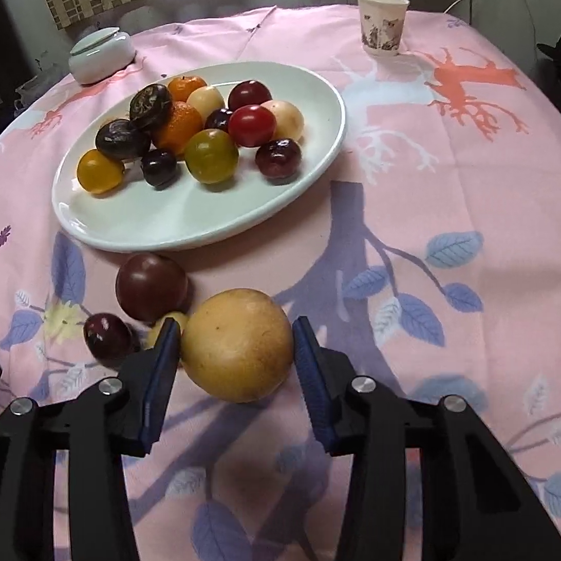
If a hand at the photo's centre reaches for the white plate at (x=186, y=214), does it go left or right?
left
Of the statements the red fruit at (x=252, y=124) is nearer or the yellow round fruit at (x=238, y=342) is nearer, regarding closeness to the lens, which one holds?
the yellow round fruit is nearer
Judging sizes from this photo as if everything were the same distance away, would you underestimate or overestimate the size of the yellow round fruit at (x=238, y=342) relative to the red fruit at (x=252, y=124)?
overestimate
